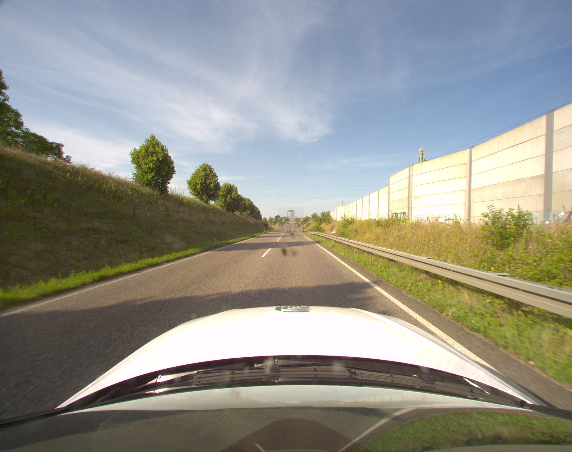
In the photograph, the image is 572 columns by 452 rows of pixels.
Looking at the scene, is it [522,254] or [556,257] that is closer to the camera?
[556,257]

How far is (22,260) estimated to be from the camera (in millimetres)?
7216

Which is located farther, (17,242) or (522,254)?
(17,242)

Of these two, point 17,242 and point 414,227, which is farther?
point 414,227

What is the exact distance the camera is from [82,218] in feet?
37.3

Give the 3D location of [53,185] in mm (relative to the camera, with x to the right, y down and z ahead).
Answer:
(-13639, -2238, 12322)

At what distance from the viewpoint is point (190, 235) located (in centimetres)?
1942

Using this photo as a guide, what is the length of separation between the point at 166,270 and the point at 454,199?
19.9 metres

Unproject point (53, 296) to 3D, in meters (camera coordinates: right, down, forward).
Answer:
(-5.31, 1.60, 4.81)

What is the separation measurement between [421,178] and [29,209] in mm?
25674

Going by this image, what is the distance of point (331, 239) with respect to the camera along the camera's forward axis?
18.9 m

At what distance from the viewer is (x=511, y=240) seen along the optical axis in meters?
6.12

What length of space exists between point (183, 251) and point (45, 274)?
237 inches

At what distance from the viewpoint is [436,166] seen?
59.9ft

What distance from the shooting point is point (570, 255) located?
5015 mm

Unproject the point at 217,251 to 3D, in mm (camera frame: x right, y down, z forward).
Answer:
(-4460, 1642, 13228)

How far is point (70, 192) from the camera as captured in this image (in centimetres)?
1264

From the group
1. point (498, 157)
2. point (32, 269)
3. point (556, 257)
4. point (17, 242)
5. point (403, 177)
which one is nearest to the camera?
point (556, 257)

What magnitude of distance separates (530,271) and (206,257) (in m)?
11.5

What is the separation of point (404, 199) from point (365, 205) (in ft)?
70.0

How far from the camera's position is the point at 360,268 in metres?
7.43

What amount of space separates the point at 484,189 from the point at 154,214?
24.8m

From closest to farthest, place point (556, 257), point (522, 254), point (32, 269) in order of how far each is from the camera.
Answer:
point (556, 257), point (522, 254), point (32, 269)
